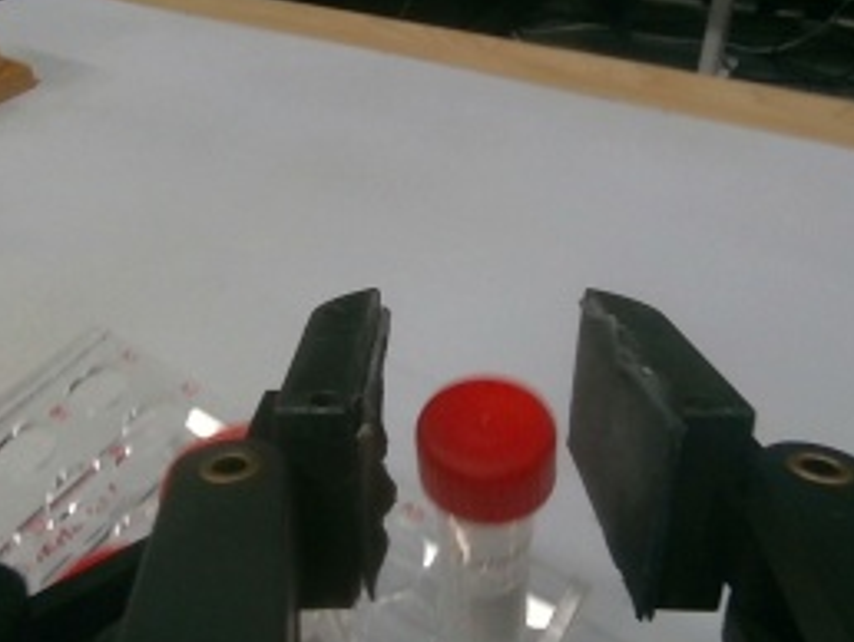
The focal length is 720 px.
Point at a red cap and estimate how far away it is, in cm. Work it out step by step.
Position in the image: (484, 431)
Opposite edges: (486, 378), (486, 521)
Size in the image = 521 - 378 = 143 px
True size: about 2.1 cm
Distance from the camera = focal length * true size / size in the image = 720 * 2.1 / 143 = 10.6 cm
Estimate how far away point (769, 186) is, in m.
0.360
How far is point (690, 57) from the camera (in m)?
1.849
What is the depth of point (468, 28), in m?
1.814
